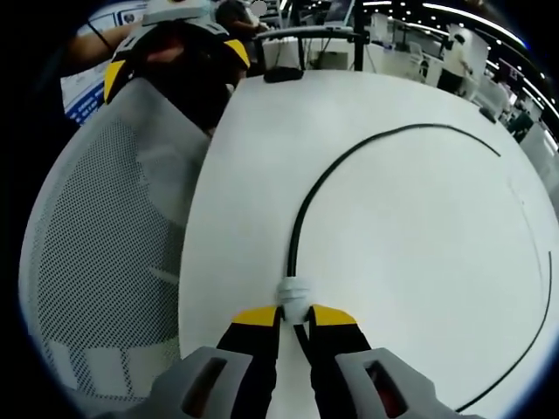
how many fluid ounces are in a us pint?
16 fluid ounces
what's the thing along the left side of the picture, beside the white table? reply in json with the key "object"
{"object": "grey mesh panel with a curved edge"}
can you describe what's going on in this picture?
a gripper with black and yellow fingertips is holding a small white fitting with a black cable running through it, over a white tabletop. another gripper-like device with yellow parts is at the top left, next to a grey mesh surface. people and bright ceiling lights are visible in the background of what looks like a large indoor space.
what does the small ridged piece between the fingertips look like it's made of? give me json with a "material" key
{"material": "plastic"}
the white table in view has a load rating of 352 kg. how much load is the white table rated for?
the white table is rated for 352 kg.
For this image, determine the depth of the point at [263, 248]. Report lengths in cm.
15.7 centimetres
